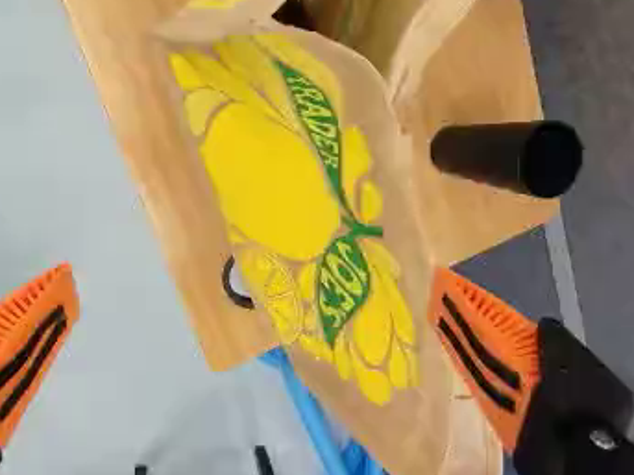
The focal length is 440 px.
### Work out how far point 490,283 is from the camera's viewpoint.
Maybe 111.9 cm.

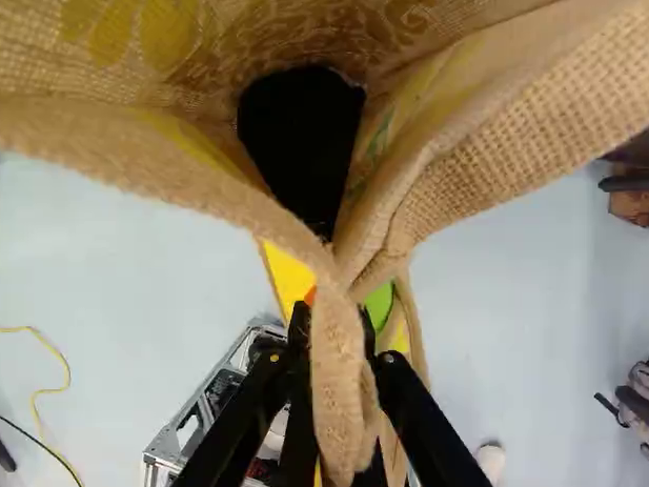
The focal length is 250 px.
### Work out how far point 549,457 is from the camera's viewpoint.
Maybe 97.8 cm.

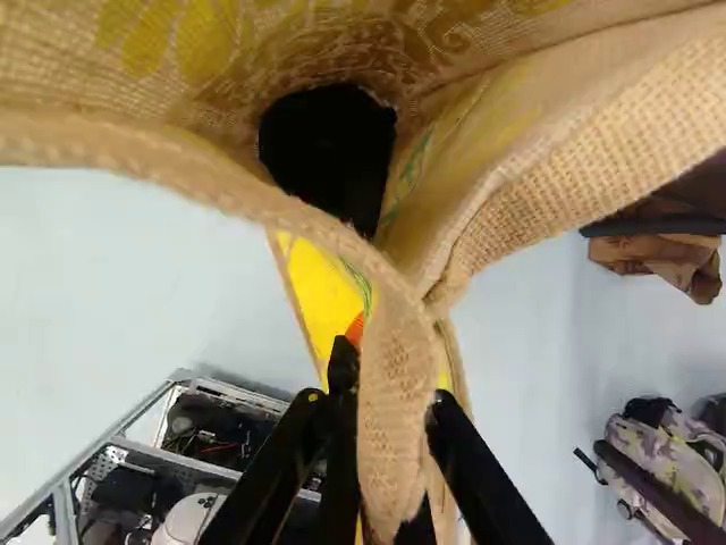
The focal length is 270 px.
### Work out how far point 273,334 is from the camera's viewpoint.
Maybe 79.9 cm.

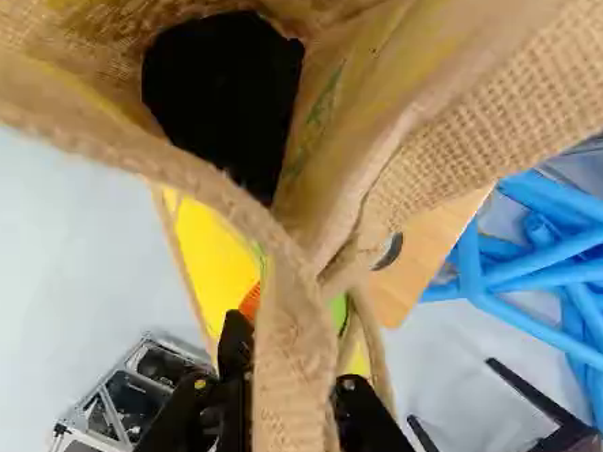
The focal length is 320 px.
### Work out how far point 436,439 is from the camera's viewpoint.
Maybe 129.5 cm.

